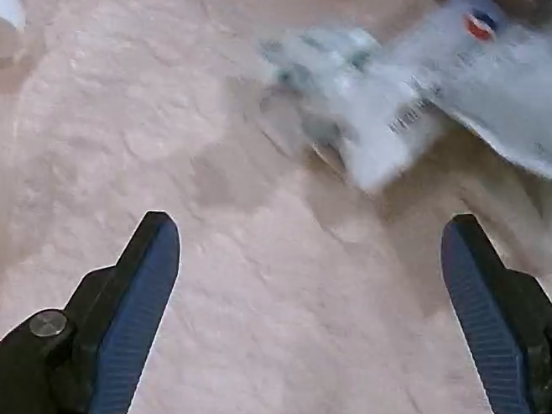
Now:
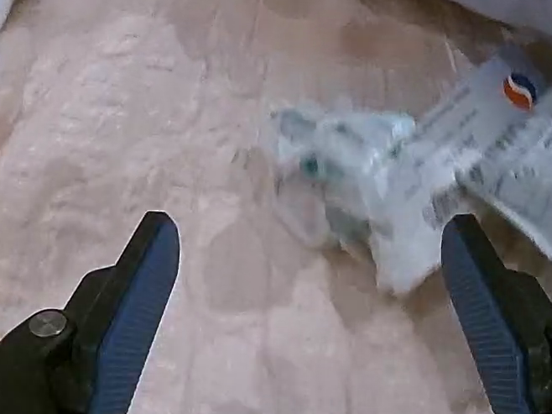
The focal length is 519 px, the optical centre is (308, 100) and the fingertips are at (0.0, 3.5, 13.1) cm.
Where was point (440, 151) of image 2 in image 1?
[405, 72]
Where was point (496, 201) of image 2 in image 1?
[454, 111]
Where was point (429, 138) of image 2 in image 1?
[394, 61]
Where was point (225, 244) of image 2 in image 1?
[216, 156]
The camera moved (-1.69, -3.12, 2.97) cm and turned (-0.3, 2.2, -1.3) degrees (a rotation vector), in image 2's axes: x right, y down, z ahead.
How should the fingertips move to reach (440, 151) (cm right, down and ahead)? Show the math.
In image 1: (405, 72)
Lens distortion: small
Corrected for the turn = (405, 72) rotated by (0.3, -2.2, 1.3) degrees = (385, 71)
Parallax in y = 71 - 151 = -80 px
Pixels from centre = 71 - 100 = -29 px
Depth = (focal length * move down - pixels from centre * move ahead) / parallax = (519 * (-3.12) - (-29) * 2.97) / (-80) = (-1619.28 - (-86.13)) / (-80) = -1533.15 / (-80) = 19.2 cm
Right of the camera = (x - centre x) * depth / focal length = (440 - 308) * 19.2 / 519 = 4.9 cm
Down from the camera = (y - centre y) * depth / focal length = (151 - 100) * 19.2 / 519 = 1.9 cm
From the fingertips = (right, down, depth) - fingertips = (4.9, 1.9, 19.2) - (0.0, 3.5, 13.1) = (4.9, -1.6, 6.1) cm
Between the fingers? no
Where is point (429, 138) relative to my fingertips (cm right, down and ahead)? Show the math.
In image 1: (394, 61)
Lens distortion: small
Corrected for the turn = (394, 61) rotated by (0.3, -2.2, 1.3) degrees = (375, 60)
Parallax in y = 60 - 138 = -78 px
Pixels from centre = 60 - 100 = -40 px
Depth = (focal length * move down - pixels from centre * move ahead) / parallax = (519 * (-3.12) - (-40) * 2.97) / (-78) = (-1619.28 - (-118.8)) / (-78) = -1500.48 / (-78) = 19.2 cm
Right of the camera = (x - centre x) * depth / focal length = (429 - 308) * 19.2 / 519 = 4.5 cm
Down from the camera = (y - centre y) * depth / focal length = (138 - 100) * 19.2 / 519 = 1.4 cm
From the fingertips = (right, down, depth) - fingertips = (4.5, 1.4, 19.2) - (0.0, 3.5, 13.1) = (4.5, -2.1, 6.1) cm
Between the fingers? no
